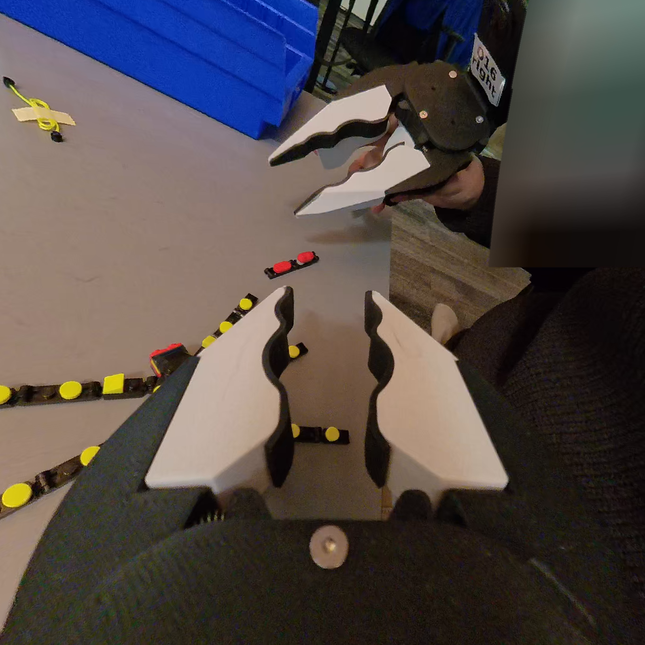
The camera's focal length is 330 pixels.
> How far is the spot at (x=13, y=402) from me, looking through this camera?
0.146m
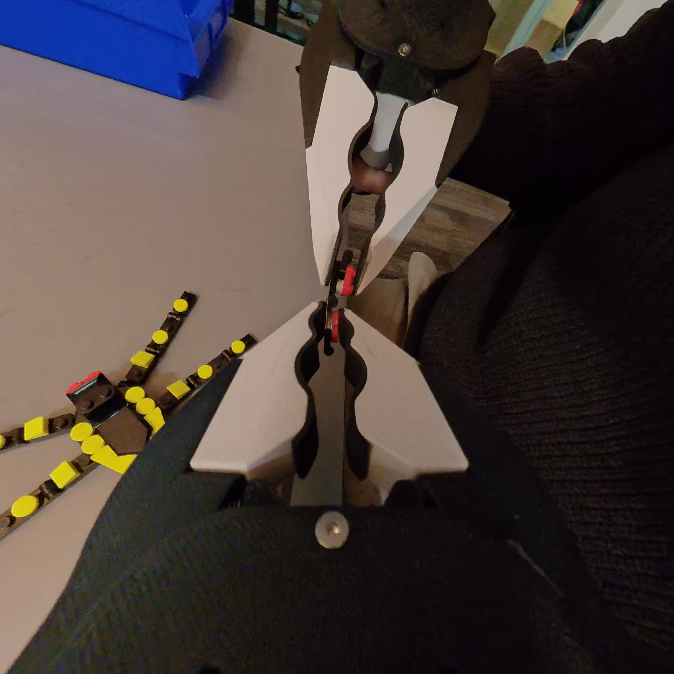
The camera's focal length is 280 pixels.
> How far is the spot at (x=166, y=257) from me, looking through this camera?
0.201m
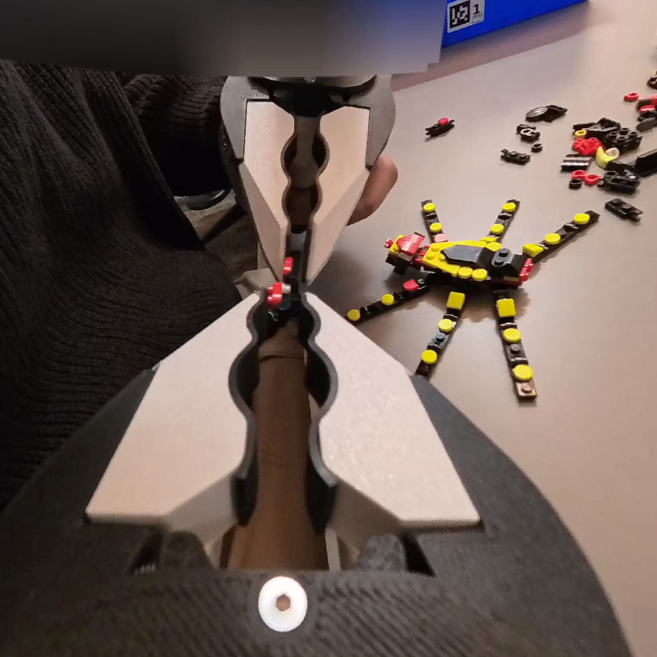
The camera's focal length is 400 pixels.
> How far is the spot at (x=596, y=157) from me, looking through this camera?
0.310m
